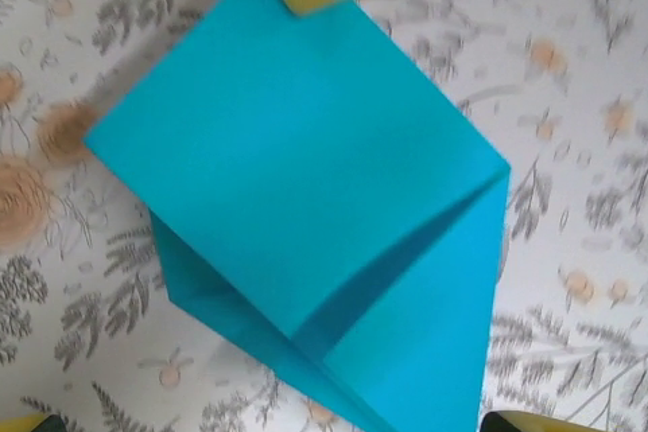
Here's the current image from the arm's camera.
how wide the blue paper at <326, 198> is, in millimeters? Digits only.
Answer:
150
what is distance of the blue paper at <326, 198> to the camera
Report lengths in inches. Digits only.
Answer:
6.8
